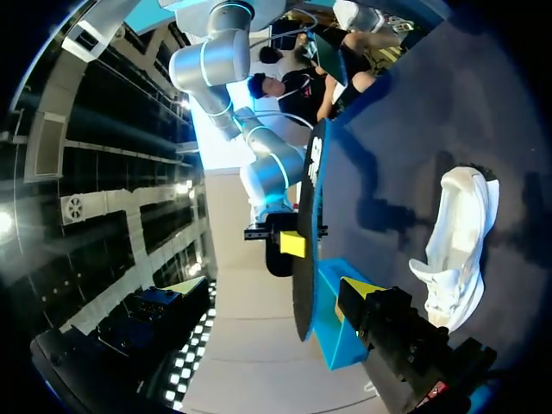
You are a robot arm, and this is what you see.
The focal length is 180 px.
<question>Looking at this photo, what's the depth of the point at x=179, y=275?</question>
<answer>Approx. 6.8 m.</answer>
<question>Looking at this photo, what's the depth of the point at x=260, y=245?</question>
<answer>Approx. 2.6 m.</answer>
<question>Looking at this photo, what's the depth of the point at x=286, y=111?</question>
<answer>Approx. 1.3 m.</answer>
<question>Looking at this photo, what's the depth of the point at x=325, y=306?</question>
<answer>Approx. 0.8 m.</answer>
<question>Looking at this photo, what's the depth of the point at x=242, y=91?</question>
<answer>Approx. 1.5 m.</answer>
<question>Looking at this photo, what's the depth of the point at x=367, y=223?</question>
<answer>Approx. 0.6 m.</answer>
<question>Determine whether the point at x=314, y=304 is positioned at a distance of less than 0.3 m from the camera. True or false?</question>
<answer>True.</answer>
